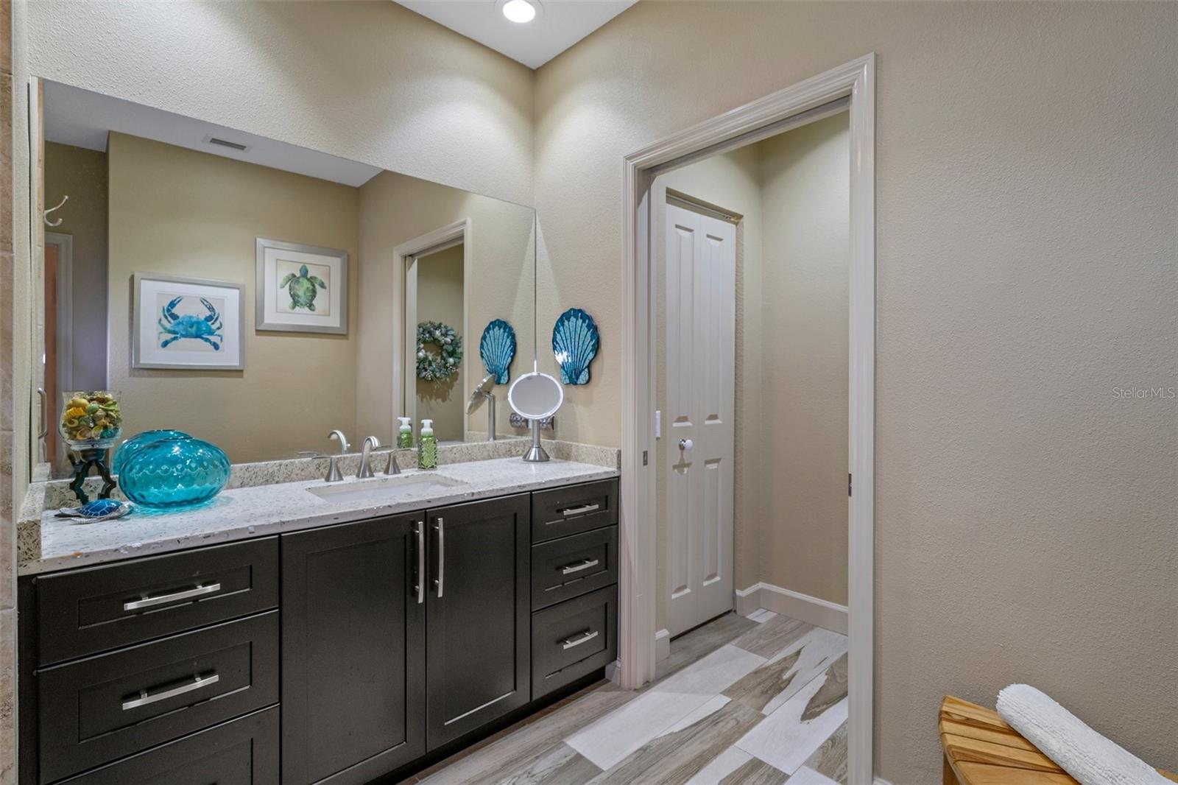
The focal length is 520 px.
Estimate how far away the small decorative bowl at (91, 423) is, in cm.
137.3
